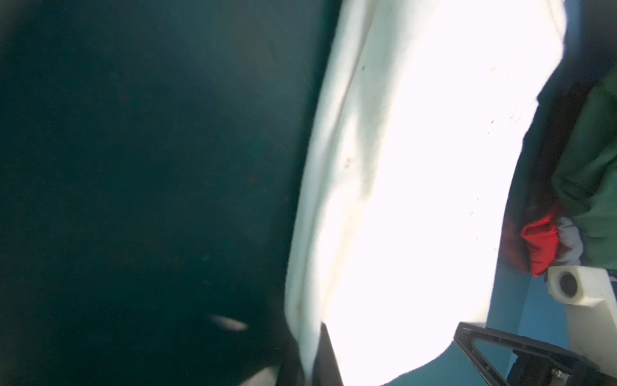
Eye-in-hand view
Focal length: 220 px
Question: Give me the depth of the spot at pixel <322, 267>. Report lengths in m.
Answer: 0.086 m

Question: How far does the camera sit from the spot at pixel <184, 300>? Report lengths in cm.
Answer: 6.9 cm

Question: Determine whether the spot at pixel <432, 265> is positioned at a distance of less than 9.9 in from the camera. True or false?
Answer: True

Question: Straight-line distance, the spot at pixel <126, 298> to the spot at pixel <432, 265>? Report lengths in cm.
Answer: 15.8 cm

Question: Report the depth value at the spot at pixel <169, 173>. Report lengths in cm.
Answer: 6.2 cm

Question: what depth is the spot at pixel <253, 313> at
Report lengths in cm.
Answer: 8.4 cm

